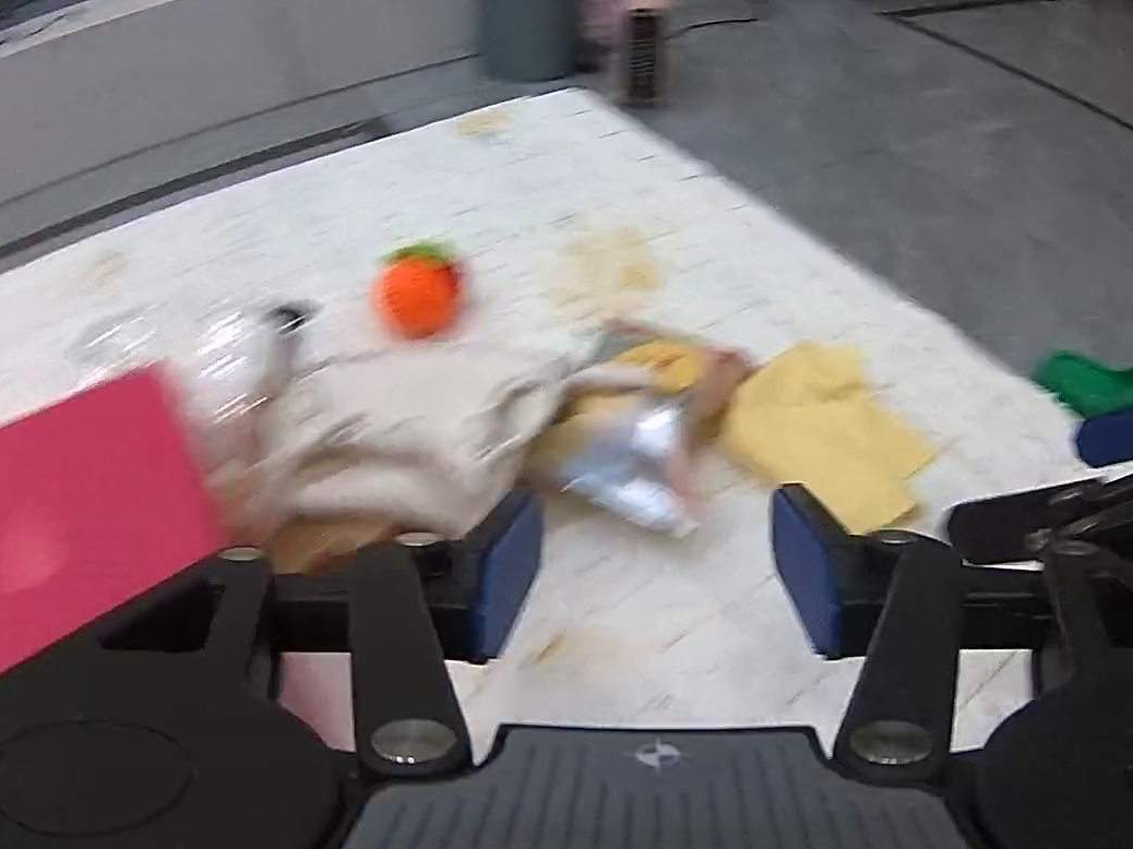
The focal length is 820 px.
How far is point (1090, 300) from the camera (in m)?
1.207
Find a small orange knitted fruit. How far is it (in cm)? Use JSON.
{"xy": [420, 277], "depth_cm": 40.0}
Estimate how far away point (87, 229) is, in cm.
116.7
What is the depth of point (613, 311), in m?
0.425
